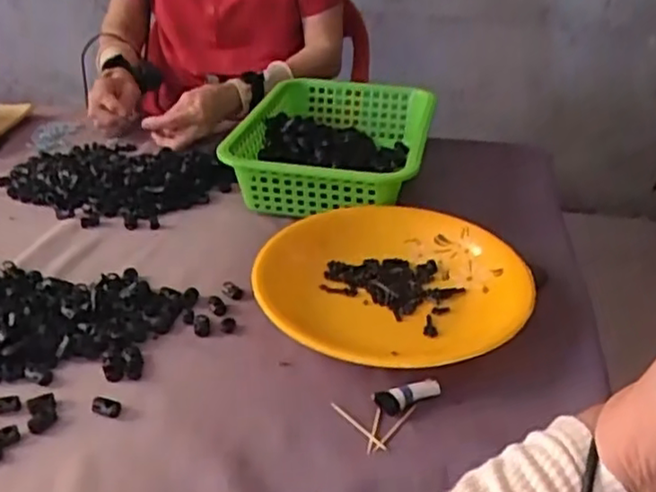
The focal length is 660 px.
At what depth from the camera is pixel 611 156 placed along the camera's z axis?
1756 mm

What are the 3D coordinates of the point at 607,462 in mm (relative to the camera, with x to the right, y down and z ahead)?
(142, 110, 337)

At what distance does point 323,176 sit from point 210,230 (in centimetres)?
14.0

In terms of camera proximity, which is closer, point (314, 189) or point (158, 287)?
point (158, 287)

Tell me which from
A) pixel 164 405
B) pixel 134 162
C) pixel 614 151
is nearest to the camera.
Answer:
pixel 164 405

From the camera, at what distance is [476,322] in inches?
22.60

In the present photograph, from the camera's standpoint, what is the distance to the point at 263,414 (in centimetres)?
50.3

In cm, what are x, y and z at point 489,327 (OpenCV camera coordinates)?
(13.4, 6.7, 55.1)

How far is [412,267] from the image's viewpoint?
0.665m

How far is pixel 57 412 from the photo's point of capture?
0.501m

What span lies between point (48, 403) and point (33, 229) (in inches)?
11.77

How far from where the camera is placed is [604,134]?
5.649 ft

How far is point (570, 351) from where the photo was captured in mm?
585

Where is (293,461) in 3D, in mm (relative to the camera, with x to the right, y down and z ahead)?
(-24, 149, 460)

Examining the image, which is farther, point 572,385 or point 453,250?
point 453,250

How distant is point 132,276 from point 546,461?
430mm

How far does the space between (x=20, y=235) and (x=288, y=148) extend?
0.320 m

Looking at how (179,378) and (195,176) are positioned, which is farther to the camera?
(195,176)

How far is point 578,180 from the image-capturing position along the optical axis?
1750mm

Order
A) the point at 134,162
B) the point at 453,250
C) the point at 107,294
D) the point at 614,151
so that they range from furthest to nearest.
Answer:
the point at 614,151
the point at 134,162
the point at 453,250
the point at 107,294

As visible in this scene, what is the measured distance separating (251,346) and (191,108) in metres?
0.444

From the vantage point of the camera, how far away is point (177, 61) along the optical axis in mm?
1174

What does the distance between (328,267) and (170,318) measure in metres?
0.160
